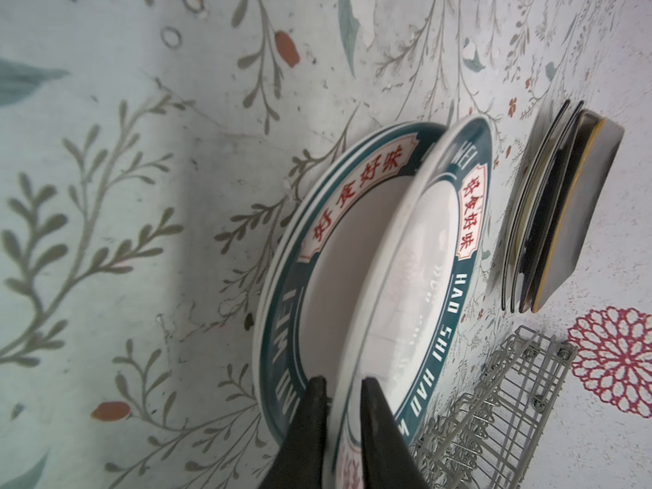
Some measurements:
Prompt: how far from the round printed plate at (x=316, y=280) are the gripper tips right now
Response: 4.5cm

